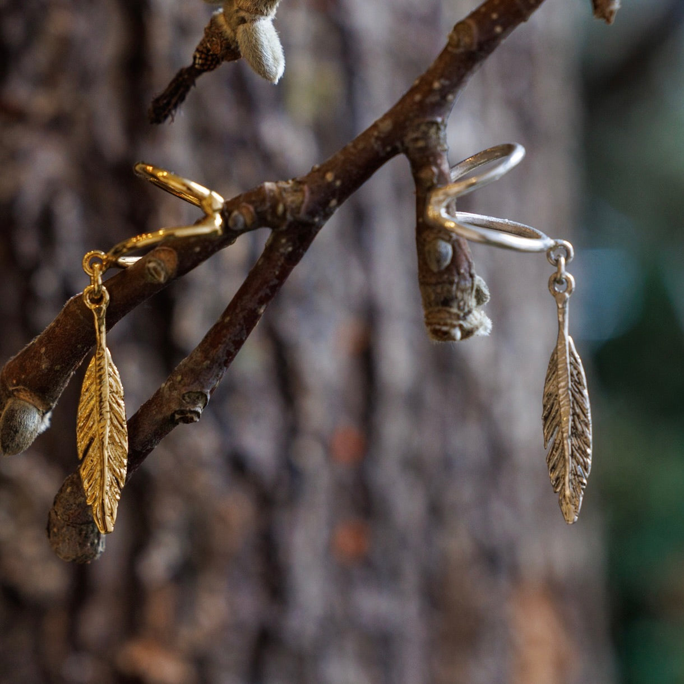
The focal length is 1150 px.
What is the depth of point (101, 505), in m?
0.11
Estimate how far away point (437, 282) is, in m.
0.11
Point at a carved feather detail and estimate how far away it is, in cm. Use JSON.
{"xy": [101, 435], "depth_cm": 11.4}
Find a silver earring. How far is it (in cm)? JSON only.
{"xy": [563, 356], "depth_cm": 12.1}
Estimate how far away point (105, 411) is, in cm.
11.5
